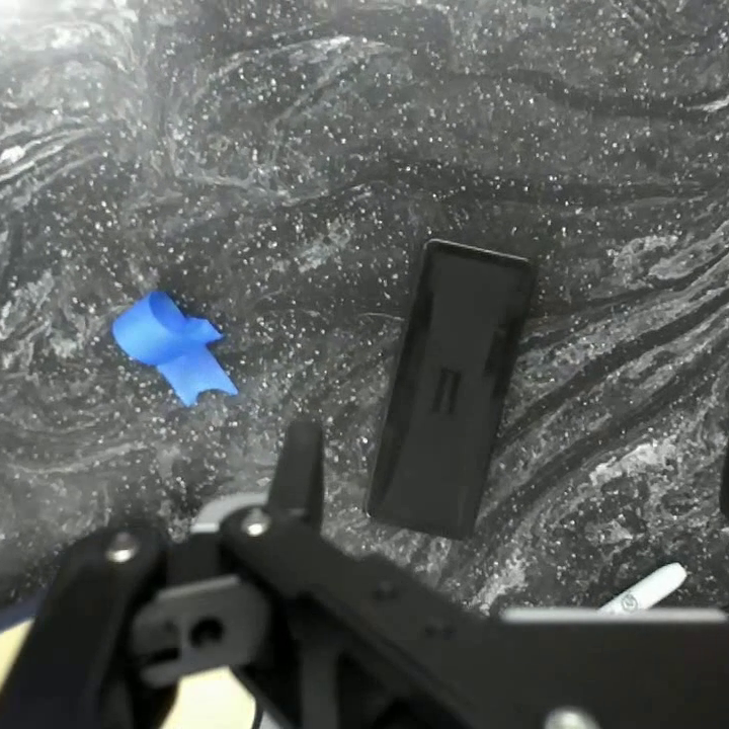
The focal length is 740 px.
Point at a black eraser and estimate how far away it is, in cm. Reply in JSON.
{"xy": [473, 292], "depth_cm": 32.7}
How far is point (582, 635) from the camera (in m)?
0.093
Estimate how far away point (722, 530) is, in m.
0.337
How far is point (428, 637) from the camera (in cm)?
8.4
